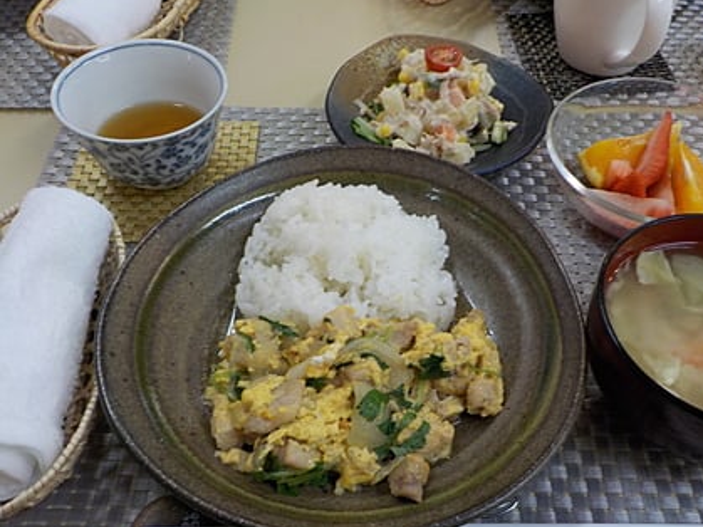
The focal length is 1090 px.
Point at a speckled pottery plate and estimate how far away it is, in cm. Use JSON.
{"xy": [202, 307], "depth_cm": 50.6}
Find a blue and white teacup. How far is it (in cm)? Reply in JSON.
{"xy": [138, 88], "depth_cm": 59.5}
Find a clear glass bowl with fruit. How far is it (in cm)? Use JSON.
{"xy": [656, 153], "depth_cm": 56.0}
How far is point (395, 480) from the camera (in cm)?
44.2
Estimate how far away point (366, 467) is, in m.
0.446
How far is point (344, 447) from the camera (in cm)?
45.2
